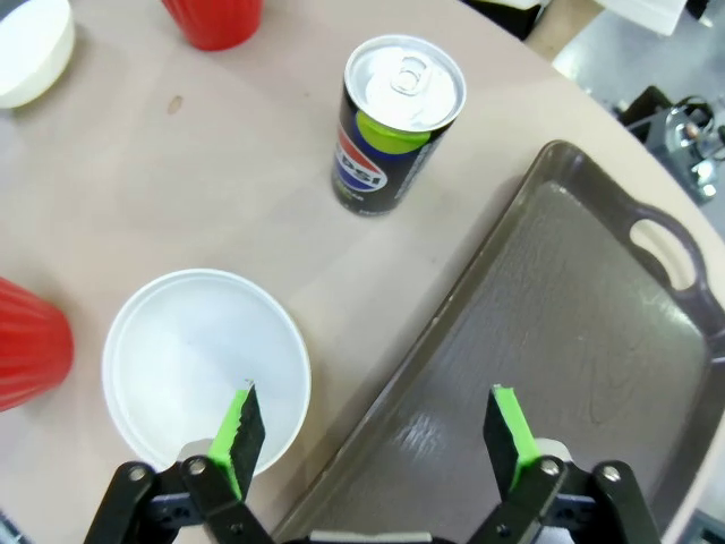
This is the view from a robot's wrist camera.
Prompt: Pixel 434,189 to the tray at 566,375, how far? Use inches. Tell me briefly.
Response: ~6.3in

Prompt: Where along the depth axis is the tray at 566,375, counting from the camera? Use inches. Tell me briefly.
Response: Around 10.2in.

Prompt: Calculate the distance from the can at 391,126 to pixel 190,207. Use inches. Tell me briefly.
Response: Estimated: 6.3in.

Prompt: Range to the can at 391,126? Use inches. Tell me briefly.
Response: I'd say 5.9in.

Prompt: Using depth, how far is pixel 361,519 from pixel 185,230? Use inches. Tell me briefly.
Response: Roughly 8.6in.

